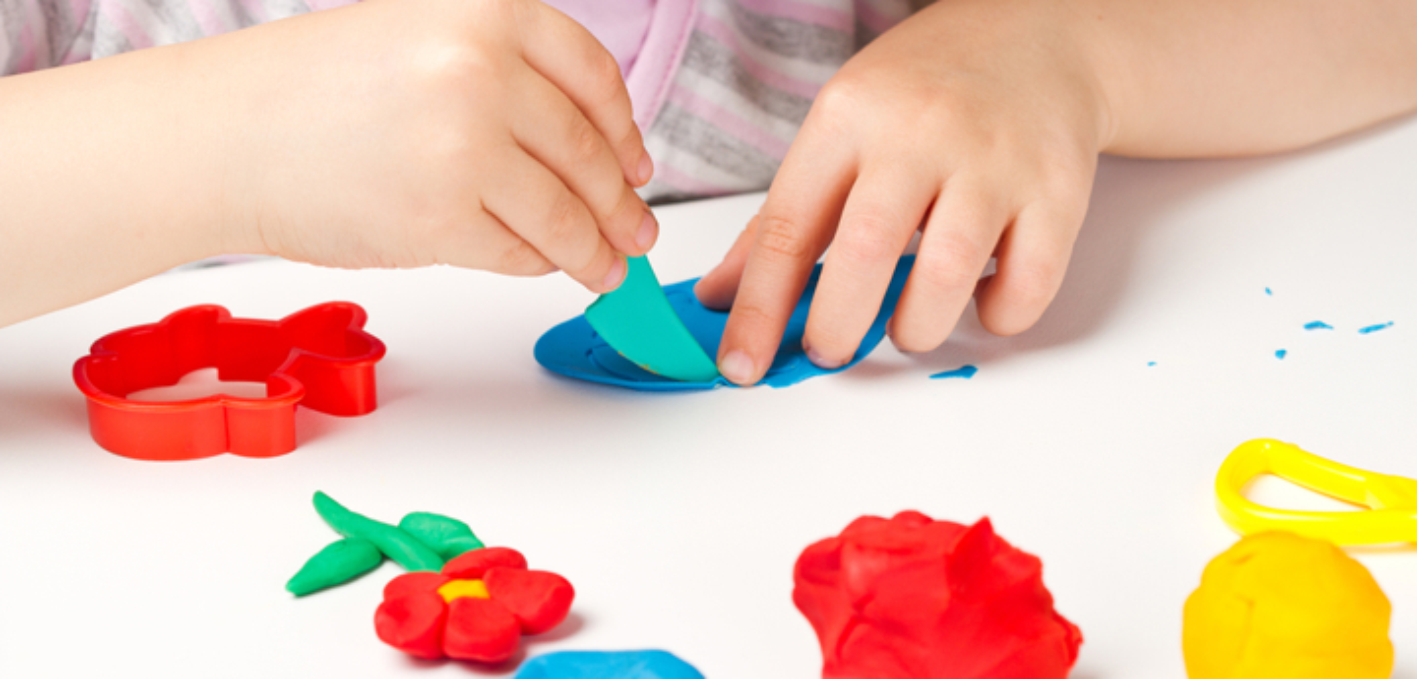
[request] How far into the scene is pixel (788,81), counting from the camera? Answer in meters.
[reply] 0.491 meters
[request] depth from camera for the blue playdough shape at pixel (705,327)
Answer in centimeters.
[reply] 38.6 centimeters
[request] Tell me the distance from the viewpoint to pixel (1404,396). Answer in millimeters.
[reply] 338 millimeters
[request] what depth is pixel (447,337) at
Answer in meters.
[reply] 0.384 meters
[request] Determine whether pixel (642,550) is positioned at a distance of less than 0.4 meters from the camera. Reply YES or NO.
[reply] YES
